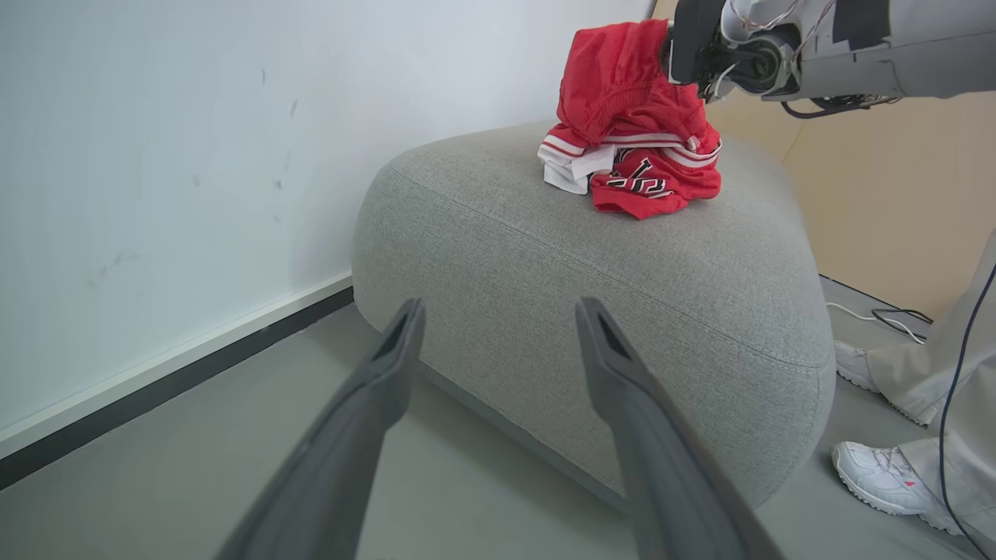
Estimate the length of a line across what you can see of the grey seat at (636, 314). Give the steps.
Real span ≈ 52.7 cm
Opposite edges: (362, 314), (829, 314)
Apparent span = 829 − 362 = 467 px
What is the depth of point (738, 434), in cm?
32.4
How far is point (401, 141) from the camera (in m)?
0.616
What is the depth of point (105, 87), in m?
0.296
